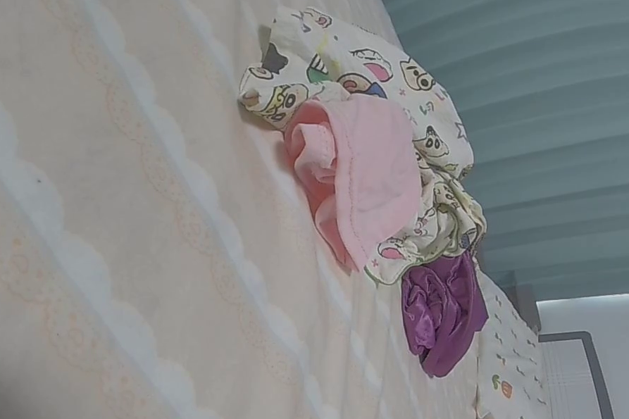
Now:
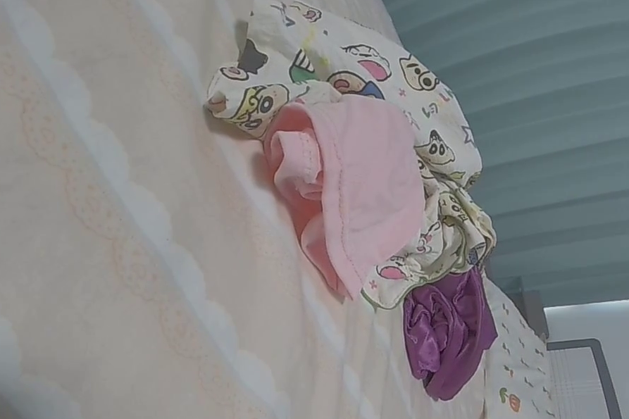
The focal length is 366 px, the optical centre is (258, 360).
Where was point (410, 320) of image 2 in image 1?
[407, 299]
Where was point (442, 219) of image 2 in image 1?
[437, 206]
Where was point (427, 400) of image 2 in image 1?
[423, 375]
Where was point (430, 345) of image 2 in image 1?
[426, 322]
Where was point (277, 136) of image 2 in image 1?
[299, 128]
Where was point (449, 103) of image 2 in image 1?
[444, 102]
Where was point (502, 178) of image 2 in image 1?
[495, 173]
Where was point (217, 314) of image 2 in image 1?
[252, 271]
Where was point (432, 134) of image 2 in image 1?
[428, 130]
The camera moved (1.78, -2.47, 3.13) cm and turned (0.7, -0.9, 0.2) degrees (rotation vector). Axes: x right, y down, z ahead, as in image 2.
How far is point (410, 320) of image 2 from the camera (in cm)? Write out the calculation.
Same point in image 1: (407, 299)
Lens distortion: too large to triangulate
Depth by eye ≈ 37.9 cm
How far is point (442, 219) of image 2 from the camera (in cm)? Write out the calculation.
Same point in image 1: (437, 206)
Lens distortion: too large to triangulate
Depth by eye ≈ 31.6 cm
